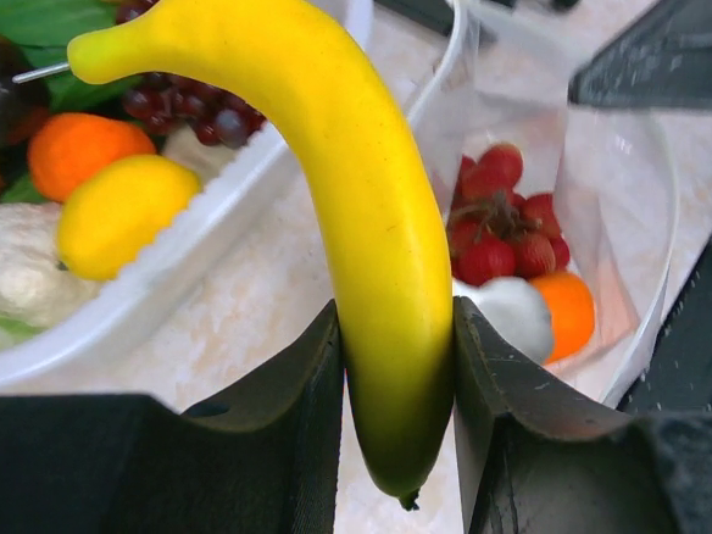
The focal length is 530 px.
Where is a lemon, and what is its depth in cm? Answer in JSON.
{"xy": [122, 205], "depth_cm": 27.6}
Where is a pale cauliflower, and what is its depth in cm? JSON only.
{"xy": [0, 271], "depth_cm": 27.8}
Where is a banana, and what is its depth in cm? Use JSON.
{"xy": [233, 34], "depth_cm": 14.2}
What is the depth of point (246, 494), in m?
0.053
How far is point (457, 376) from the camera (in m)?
0.112
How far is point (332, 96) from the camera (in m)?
0.132
